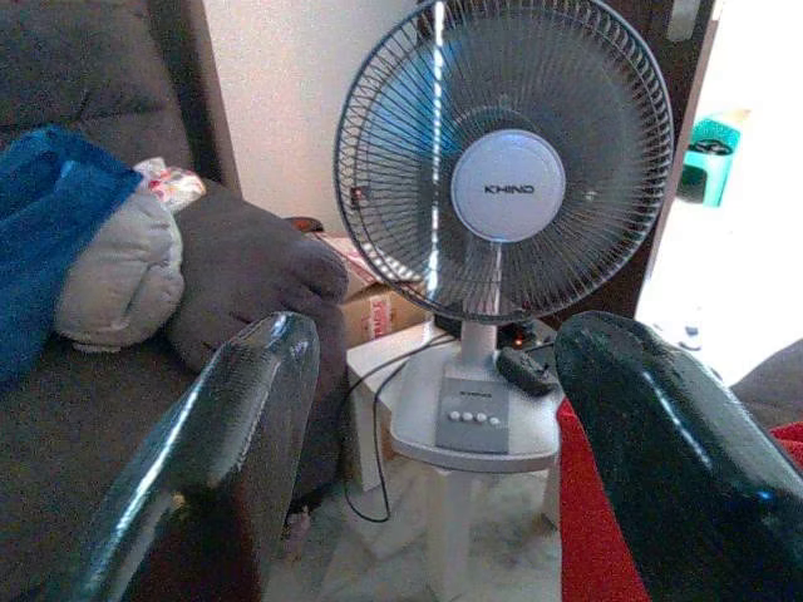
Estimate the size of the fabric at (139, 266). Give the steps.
Real span: about 23.5 cm
Endpoints: (77, 347), (174, 221)
Span in pixels = sqrt((174 - 77)^2 + (347 - 221)^2) = 159 px
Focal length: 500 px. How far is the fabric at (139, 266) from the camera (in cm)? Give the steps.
Depth = focal length * real span / span in pixels = 500 * 23.5 / 159 = 73.9 cm
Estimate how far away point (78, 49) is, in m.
0.947
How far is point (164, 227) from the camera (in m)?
0.772
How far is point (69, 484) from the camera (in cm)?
63.9
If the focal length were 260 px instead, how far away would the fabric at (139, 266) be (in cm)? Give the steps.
Depth = focal length * real span / span in pixels = 260 * 23.5 / 159 = 38.4 cm
